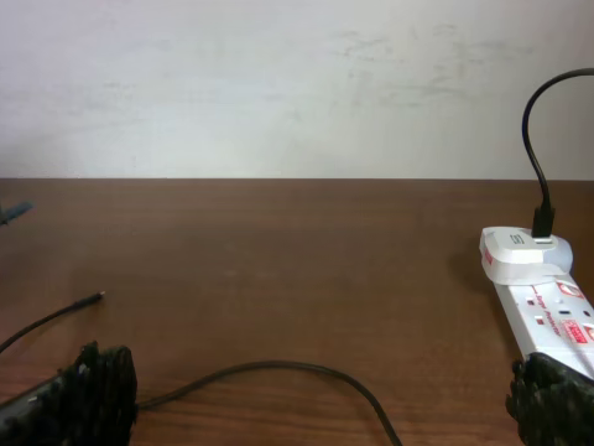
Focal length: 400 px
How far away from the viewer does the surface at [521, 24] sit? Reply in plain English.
The camera is separated from the surface at [521, 24] by 48.8 cm.
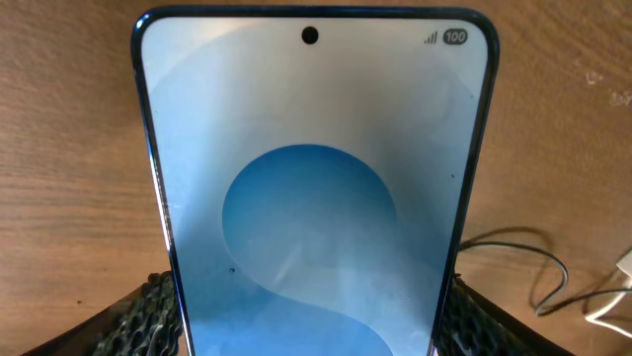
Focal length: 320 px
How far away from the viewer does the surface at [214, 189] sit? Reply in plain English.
The camera is separated from the surface at [214, 189] by 7.9 cm.
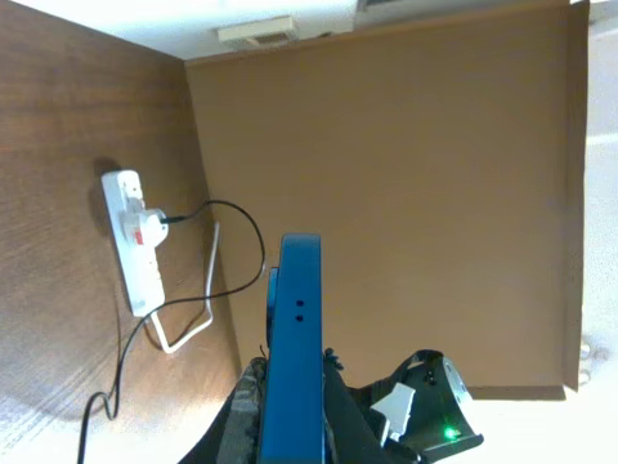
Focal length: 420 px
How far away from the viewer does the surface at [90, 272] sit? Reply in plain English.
The camera is separated from the surface at [90, 272] by 50.4 cm.
